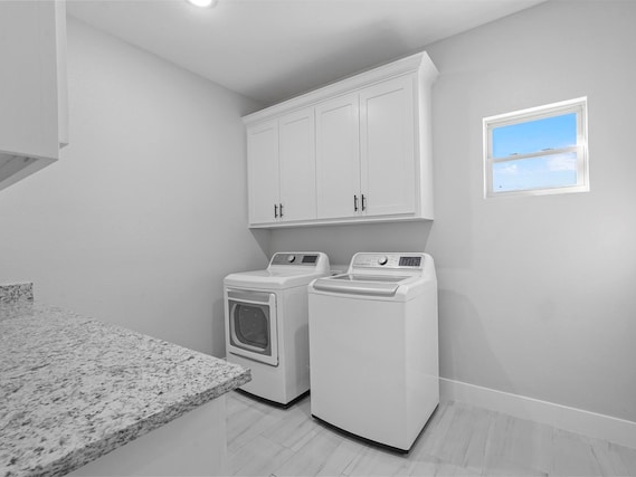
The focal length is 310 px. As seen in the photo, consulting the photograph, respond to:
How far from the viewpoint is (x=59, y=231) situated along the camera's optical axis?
1.87 m

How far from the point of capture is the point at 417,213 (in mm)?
2064

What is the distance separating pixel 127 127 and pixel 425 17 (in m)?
2.18

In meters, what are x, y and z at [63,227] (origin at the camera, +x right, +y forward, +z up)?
(-1.57, 1.88, 0.07)

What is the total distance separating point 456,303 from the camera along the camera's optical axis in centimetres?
222

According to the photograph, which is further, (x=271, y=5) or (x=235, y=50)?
(x=235, y=50)

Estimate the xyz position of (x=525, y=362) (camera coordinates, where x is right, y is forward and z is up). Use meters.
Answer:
(1.34, 1.98, -0.80)

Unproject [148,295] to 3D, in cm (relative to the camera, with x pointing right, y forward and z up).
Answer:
(-126, 227, -42)

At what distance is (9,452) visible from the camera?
379 millimetres

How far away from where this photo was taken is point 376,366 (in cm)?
172

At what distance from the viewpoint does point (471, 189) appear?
7.08ft

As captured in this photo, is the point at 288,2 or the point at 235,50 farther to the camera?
the point at 235,50

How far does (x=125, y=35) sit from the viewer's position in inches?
83.4

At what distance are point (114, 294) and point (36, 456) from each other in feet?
6.63

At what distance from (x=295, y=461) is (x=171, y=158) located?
2.26m

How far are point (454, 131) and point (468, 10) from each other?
73 cm

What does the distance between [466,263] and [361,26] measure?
70.4 inches

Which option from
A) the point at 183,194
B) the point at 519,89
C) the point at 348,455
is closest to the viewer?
the point at 348,455

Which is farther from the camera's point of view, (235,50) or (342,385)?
(235,50)

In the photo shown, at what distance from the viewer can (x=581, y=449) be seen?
5.49 ft

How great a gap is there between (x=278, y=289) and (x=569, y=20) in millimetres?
2466

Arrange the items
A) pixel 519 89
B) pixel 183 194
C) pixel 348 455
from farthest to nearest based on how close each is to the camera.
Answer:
pixel 183 194
pixel 519 89
pixel 348 455

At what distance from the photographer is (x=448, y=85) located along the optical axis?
2.23 m
